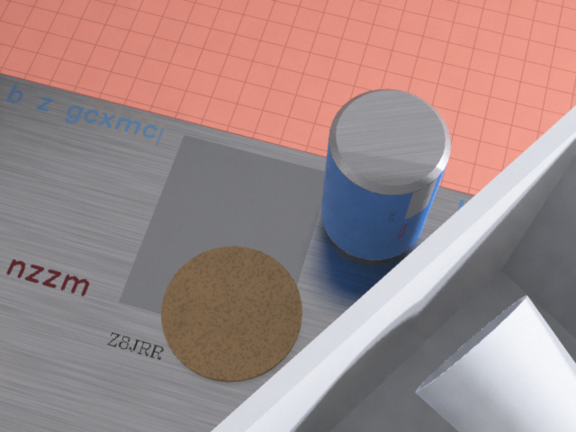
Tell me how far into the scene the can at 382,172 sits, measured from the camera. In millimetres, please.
Approximately 509 mm.

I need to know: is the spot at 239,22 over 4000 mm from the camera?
No

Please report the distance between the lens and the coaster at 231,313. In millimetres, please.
Close to 582 mm.

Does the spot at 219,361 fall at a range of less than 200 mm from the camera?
No

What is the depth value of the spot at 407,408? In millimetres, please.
The depth is 558 mm.

